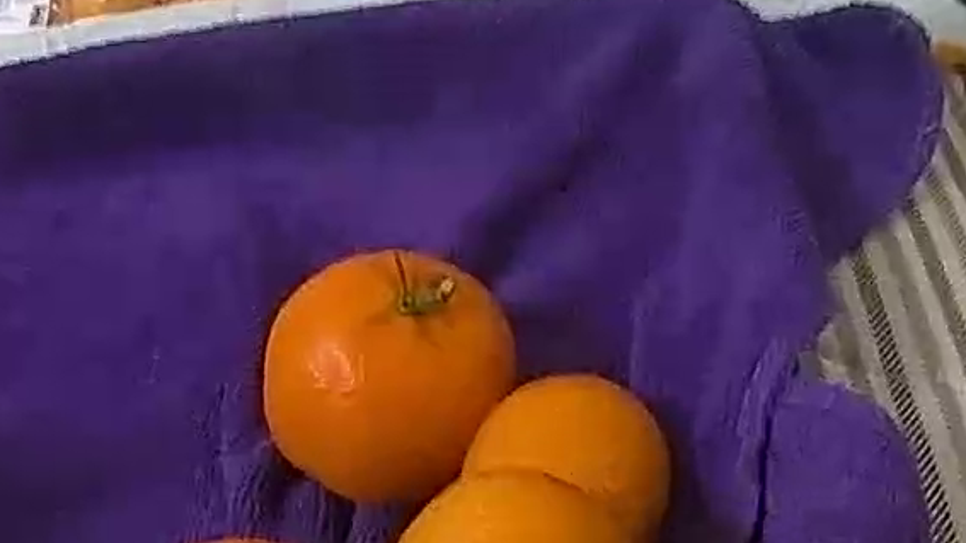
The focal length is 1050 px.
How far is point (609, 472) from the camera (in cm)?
14.4
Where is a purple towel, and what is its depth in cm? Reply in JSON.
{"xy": [29, 278], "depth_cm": 24.3}
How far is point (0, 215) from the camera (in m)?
0.267
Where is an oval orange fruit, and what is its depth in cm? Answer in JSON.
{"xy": [389, 354], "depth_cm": 16.1}
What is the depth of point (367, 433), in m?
0.161
